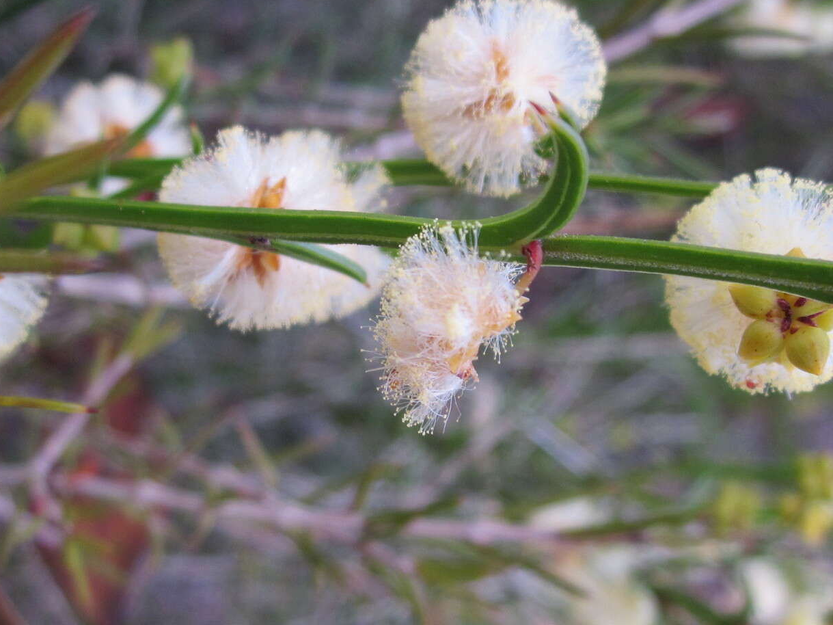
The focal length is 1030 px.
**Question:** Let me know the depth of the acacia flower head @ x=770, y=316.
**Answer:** About 1.9 inches from the camera.

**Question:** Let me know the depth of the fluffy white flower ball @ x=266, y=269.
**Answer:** About 2.2 inches from the camera.

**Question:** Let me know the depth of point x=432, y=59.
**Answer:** About 2.2 inches from the camera.

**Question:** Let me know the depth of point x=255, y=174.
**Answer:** About 2.1 inches from the camera.

